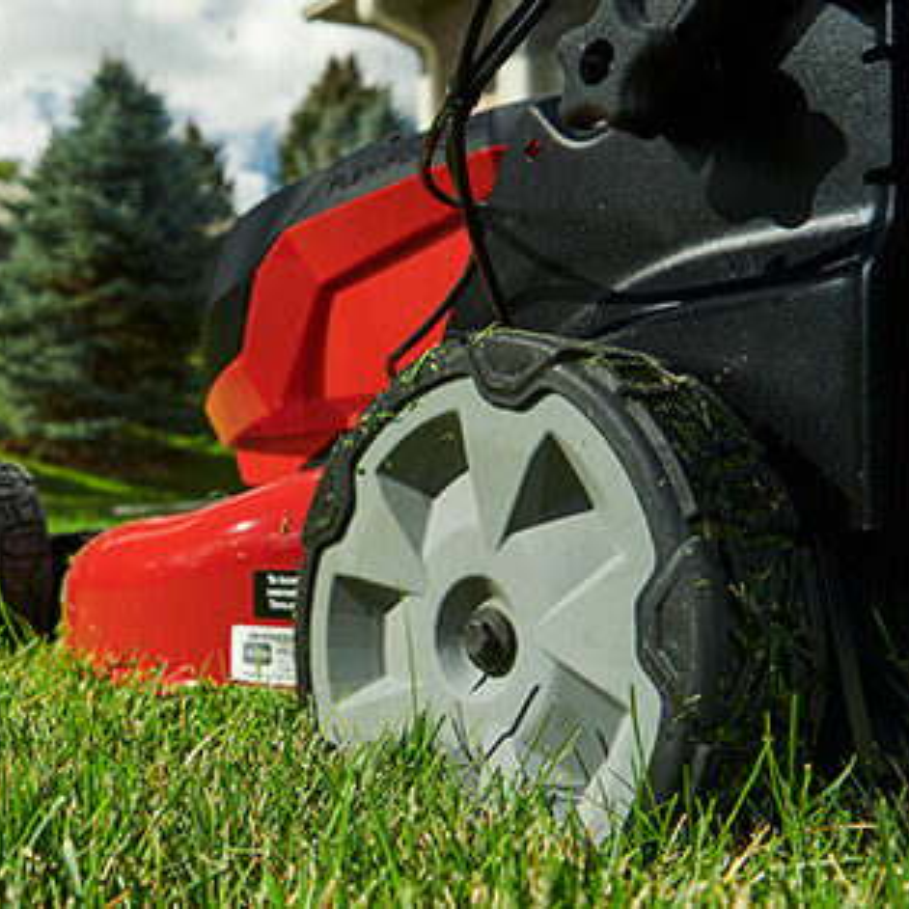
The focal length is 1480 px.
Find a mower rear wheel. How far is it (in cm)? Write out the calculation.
Position in the image: (554, 574)
Edges: (316, 499), (820, 661)
Apparent span = sqrt((820 - 316)^2 + (661 - 499)^2) = 529 px
Actual span ≈ 28.0 cm
Depth = focal length * actual span / apparent span = 1480 * 28.0 / 529 = 78.3 cm
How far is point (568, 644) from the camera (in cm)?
77.2
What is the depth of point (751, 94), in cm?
78.3
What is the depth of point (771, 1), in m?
0.774
